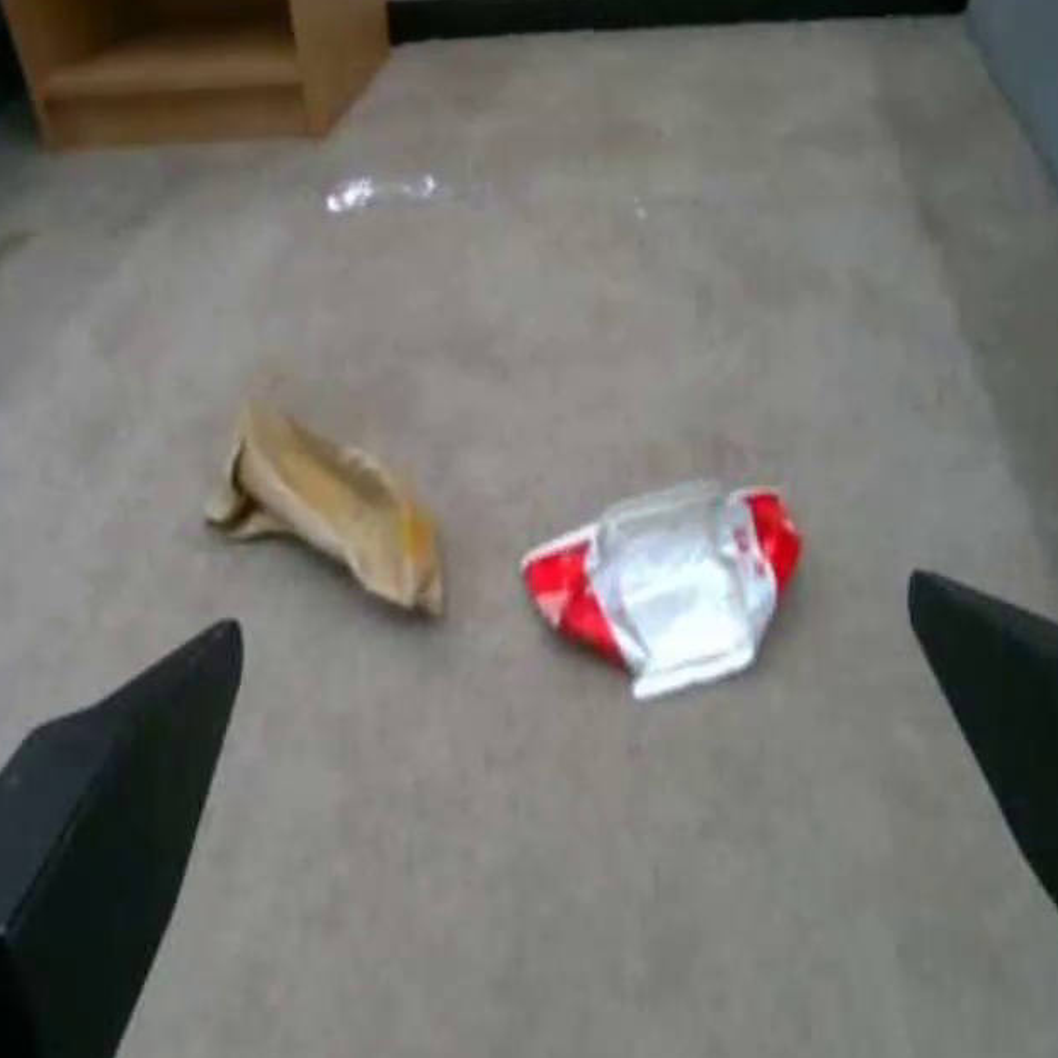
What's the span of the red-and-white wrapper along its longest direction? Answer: approximately 14.4 centimeters
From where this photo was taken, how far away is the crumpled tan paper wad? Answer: approximately 51.0 centimeters
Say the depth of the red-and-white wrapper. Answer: approximately 46.0 centimeters
